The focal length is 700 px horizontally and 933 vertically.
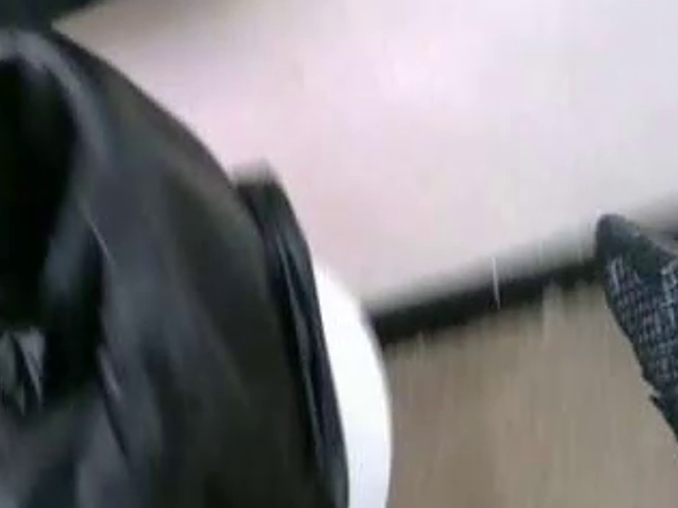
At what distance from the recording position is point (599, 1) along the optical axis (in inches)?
22.52

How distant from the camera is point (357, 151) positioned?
64.4 cm

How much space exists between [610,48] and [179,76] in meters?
0.35

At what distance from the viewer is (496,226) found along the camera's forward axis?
699 mm

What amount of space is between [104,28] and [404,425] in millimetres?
402

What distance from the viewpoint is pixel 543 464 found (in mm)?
644

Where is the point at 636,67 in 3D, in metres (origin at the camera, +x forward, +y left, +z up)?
(0.606, -0.232, 0.113)

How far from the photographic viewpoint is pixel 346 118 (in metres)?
0.63

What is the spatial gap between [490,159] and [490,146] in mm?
11

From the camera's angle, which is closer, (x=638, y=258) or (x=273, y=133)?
(x=638, y=258)

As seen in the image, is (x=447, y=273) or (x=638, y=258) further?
(x=447, y=273)

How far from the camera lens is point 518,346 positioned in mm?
709

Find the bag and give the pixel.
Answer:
[104,399]

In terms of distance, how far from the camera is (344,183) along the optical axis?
66.5 cm

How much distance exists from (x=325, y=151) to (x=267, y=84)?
7.5 centimetres

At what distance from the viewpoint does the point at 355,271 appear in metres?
0.73

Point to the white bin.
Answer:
(357, 410)

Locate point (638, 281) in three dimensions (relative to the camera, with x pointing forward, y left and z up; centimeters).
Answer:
(12.1, -4.6, -0.3)
